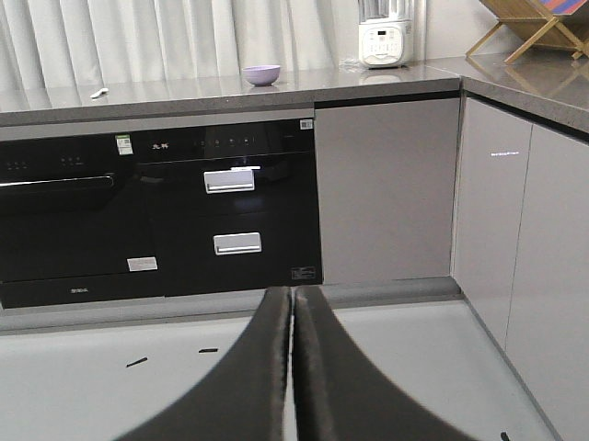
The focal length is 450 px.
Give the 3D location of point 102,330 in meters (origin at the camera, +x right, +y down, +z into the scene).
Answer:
(-0.699, 0.455, 1.703)

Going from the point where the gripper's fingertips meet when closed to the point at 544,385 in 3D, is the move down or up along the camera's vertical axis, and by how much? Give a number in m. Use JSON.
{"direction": "down", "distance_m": 0.376}

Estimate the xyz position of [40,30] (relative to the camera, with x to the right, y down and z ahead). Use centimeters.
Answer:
(-103.2, -72.7, 189.6)

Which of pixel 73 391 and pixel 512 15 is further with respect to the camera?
pixel 512 15

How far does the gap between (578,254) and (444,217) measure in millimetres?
692

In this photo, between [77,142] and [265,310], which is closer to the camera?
[265,310]

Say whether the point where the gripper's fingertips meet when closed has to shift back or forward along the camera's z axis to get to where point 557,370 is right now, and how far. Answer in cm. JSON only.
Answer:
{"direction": "forward", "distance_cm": 87.0}

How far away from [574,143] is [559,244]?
0.698 feet

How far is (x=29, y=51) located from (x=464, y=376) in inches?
80.83

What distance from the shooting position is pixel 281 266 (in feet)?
5.39

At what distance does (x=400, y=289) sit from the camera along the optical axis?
1.70 metres

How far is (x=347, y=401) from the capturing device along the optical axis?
2.71 inches

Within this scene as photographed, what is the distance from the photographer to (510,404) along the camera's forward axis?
122.1 centimetres

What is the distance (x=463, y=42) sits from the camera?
6.313ft

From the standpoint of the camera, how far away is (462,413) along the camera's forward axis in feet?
3.97

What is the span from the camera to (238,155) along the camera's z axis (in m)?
1.48

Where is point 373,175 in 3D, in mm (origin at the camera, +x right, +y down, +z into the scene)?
(265, -106, 1506)

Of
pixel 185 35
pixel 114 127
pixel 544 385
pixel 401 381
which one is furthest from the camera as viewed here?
pixel 185 35

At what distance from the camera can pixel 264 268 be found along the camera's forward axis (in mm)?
1644

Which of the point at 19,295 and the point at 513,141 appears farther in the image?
the point at 19,295

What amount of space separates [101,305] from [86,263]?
0.19 metres

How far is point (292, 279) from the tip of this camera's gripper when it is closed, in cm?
156.3

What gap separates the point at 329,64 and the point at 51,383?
1.56m

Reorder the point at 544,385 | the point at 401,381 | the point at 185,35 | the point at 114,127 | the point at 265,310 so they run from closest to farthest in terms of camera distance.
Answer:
the point at 265,310
the point at 544,385
the point at 401,381
the point at 114,127
the point at 185,35

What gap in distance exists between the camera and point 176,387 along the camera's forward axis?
4.580 feet

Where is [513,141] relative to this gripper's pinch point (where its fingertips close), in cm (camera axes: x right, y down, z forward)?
(53.1, -18.8, 99.0)

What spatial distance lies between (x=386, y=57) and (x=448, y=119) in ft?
1.34
